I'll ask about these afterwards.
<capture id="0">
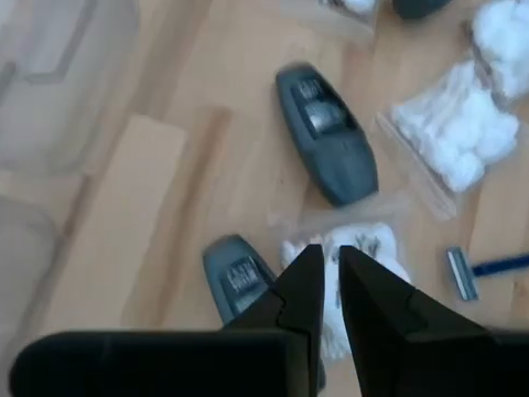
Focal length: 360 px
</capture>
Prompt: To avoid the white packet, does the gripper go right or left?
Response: Left.

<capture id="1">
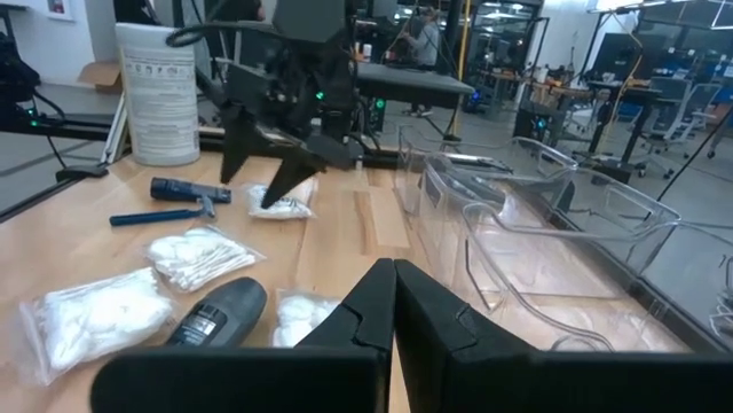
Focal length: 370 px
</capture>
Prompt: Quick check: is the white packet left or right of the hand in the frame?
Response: Left.

